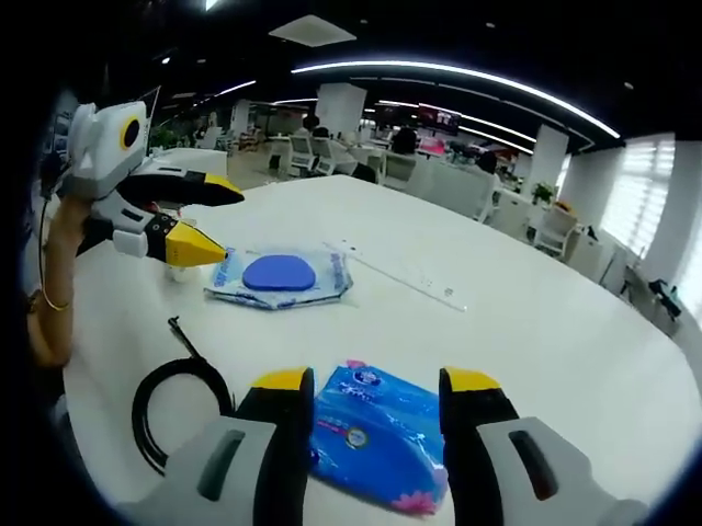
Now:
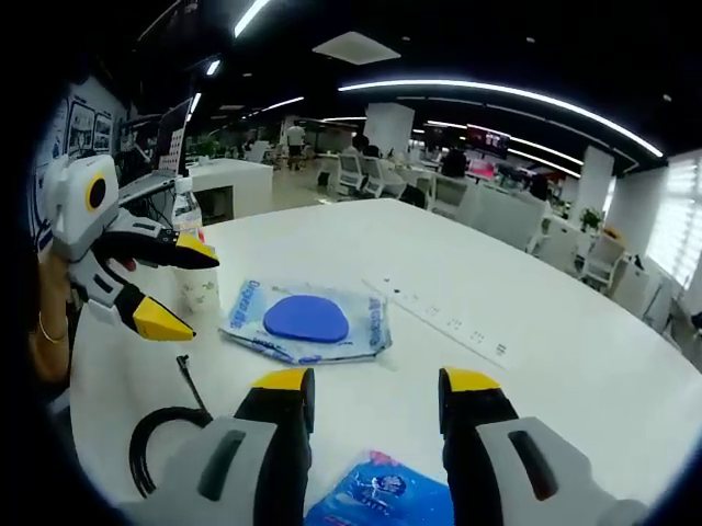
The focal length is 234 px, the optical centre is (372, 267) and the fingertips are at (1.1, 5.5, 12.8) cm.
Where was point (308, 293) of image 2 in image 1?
[278, 253]
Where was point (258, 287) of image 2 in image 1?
[234, 252]
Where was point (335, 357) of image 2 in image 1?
[306, 300]
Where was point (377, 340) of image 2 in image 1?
[341, 284]
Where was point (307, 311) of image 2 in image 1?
[279, 267]
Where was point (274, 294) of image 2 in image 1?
[248, 256]
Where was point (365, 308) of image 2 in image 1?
[328, 261]
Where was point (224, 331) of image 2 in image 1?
[209, 290]
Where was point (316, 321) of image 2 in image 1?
[287, 274]
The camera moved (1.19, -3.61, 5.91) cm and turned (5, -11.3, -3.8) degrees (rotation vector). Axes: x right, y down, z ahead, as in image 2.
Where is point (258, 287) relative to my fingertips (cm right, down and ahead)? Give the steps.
In image 1: (234, 252)
Lens distortion: too large to triangulate
Depth by eye ≈ 31.2 cm
Right of the camera ≈ -16.7 cm
Down from the camera ≈ 2.9 cm
Offset = (right, down, depth) - fingertips = (-16.7, 2.9, 31.2) - (1.1, 5.5, 12.8) = (-17.8, -2.6, 18.4) cm
Between the fingers? no
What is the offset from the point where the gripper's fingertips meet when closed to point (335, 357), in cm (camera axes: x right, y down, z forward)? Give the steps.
In image 1: (306, 300)
Lens distortion: too large to triangulate
Depth by eye ≈ 24.9 cm
Right of the camera ≈ -4.2 cm
Down from the camera ≈ 10.2 cm
Offset = (right, down, depth) - fingertips = (-4.2, 10.2, 24.9) - (1.1, 5.5, 12.8) = (-5.3, 4.7, 12.1) cm
Between the fingers? no
